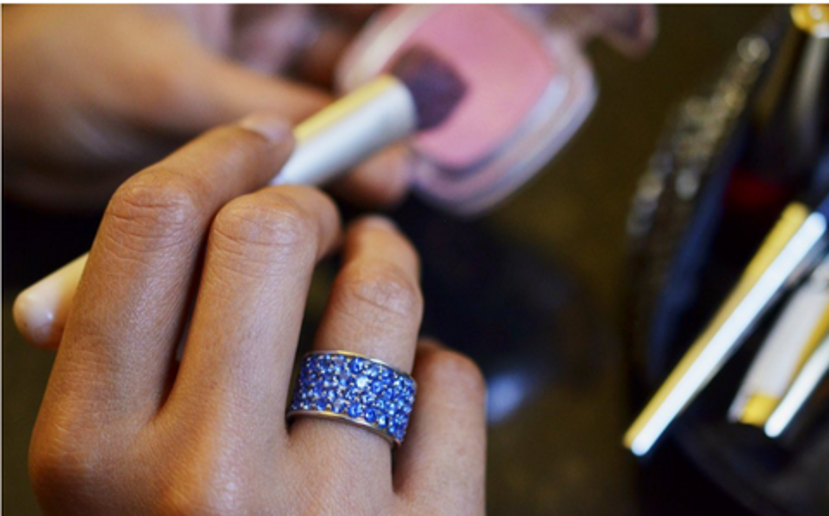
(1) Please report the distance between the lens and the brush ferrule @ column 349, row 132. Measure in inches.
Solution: 10 in
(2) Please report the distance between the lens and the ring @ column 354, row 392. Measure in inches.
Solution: 8 in
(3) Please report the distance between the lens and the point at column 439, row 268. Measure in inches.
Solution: 11 in
